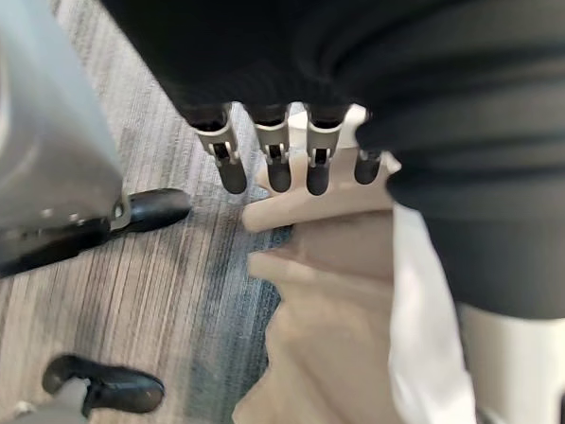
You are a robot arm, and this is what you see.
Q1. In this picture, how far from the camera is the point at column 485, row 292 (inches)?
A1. Approximately 2.3 inches.

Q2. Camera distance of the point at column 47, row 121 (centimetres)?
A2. Around 15.7 centimetres.

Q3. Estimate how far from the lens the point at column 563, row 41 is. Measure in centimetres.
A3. Estimated at 4.0 centimetres.

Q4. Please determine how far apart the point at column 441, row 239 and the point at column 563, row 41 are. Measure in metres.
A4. Straight line: 0.039 metres.

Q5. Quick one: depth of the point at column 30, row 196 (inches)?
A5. Approximately 7.4 inches.

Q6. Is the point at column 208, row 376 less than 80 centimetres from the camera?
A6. Yes

